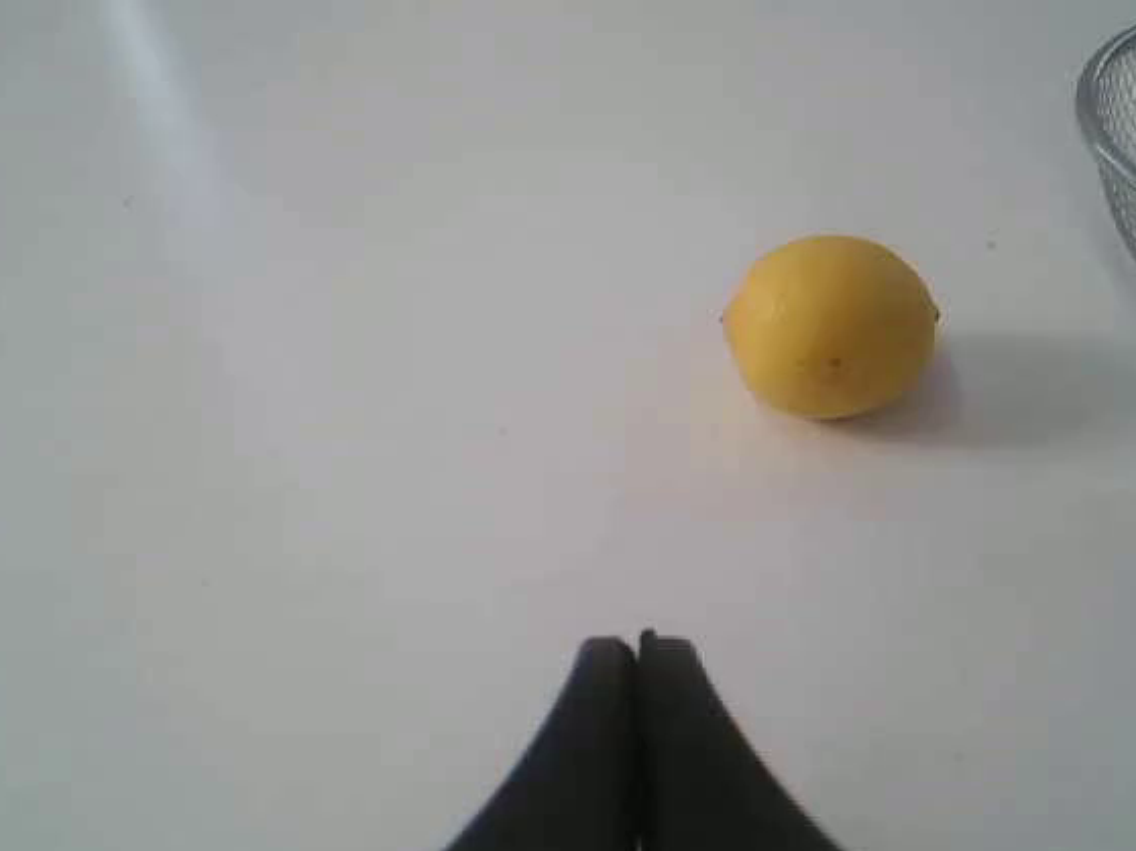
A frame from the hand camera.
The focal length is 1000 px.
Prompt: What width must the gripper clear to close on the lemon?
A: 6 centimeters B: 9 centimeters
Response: A

